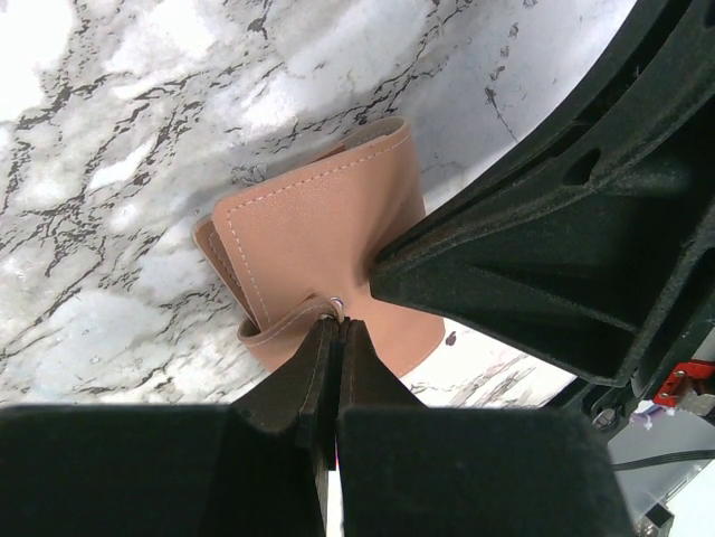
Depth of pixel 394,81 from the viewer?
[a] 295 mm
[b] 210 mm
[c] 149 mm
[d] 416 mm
[c] 149 mm
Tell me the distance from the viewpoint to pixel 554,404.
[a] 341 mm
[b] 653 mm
[a] 341 mm
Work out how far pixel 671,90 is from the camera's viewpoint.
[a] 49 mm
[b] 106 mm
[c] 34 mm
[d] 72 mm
[d] 72 mm
